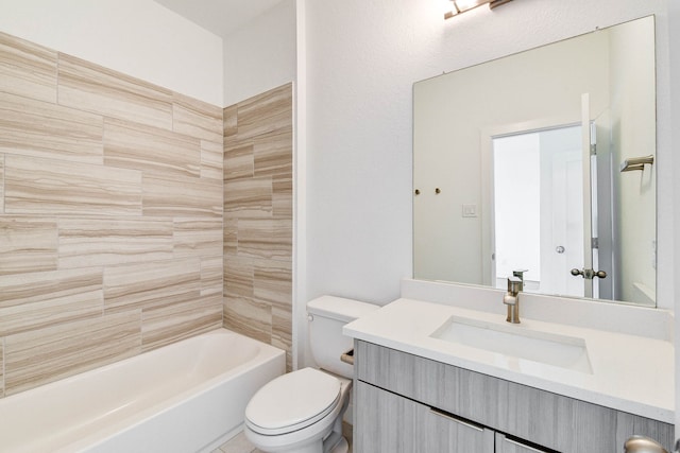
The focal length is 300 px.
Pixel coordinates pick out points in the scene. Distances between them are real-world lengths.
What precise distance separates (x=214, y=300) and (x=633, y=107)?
260cm

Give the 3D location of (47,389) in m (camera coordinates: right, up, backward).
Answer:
(-1.51, -0.85, -1.58)

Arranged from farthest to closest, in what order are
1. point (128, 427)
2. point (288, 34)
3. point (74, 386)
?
point (288, 34) → point (74, 386) → point (128, 427)

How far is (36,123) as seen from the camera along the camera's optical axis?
5.13ft

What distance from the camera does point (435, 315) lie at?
4.23 feet

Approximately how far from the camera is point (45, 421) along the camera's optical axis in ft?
5.06

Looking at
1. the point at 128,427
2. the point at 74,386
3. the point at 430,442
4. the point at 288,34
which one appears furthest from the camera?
the point at 288,34

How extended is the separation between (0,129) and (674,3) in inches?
93.3

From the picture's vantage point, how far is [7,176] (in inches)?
58.5

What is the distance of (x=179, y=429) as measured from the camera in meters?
1.49

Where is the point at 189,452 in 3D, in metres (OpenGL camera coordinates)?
(-0.75, -1.13, -1.52)

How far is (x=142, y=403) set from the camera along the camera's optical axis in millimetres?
1849

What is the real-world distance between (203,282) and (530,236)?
213cm

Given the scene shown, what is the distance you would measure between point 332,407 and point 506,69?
5.45 ft

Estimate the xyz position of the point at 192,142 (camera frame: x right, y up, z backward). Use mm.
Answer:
(-1079, 616, -2234)

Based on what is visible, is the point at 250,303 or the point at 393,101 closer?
the point at 393,101

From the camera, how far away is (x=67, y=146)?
1662 mm

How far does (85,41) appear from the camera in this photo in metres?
1.73

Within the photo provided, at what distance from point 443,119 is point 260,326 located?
1774mm

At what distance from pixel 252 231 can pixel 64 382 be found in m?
1.30

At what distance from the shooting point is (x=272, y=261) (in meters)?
2.10

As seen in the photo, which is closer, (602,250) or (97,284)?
(602,250)
